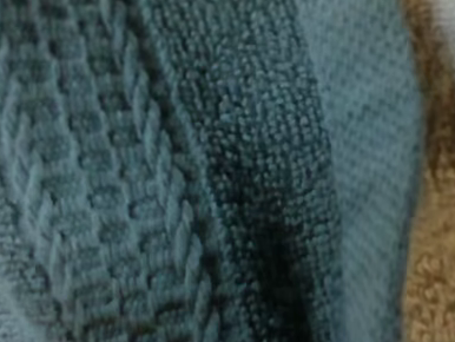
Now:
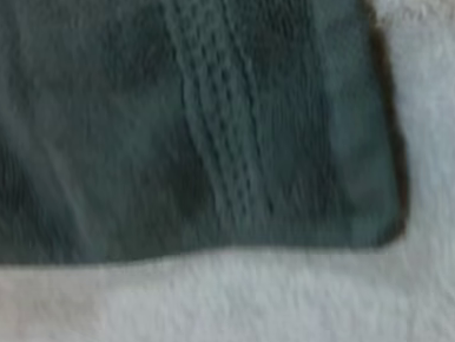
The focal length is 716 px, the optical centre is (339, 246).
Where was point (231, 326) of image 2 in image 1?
out of view
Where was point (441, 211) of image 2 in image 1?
out of view
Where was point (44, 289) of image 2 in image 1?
out of view
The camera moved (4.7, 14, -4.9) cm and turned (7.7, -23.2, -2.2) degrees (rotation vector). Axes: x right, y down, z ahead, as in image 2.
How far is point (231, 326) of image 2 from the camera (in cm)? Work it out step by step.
Same point in image 1: out of view, so can't triangulate
Depth by eye ≈ 29.4 cm
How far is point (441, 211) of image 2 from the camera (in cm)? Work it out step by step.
Same point in image 1: out of view, so can't triangulate
Depth by eye ≈ 23.0 cm
